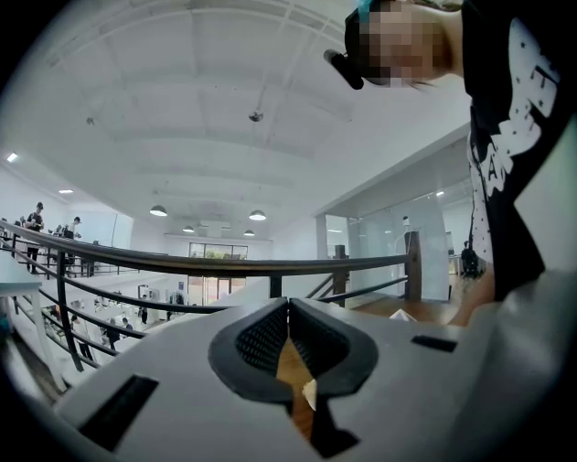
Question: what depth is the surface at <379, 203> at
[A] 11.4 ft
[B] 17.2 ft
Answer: A

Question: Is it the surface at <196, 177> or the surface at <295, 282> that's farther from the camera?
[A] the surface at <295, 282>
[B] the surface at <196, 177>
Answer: B

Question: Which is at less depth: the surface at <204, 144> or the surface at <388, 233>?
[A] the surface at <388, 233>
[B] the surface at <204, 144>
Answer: B

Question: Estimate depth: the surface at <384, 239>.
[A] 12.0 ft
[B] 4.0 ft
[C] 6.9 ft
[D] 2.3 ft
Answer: A

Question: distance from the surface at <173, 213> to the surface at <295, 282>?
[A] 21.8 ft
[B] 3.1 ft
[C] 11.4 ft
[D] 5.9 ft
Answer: A

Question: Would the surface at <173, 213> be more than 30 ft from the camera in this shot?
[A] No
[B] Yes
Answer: A

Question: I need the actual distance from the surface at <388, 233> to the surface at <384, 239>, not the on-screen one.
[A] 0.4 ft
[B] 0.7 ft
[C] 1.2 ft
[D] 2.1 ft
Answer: B

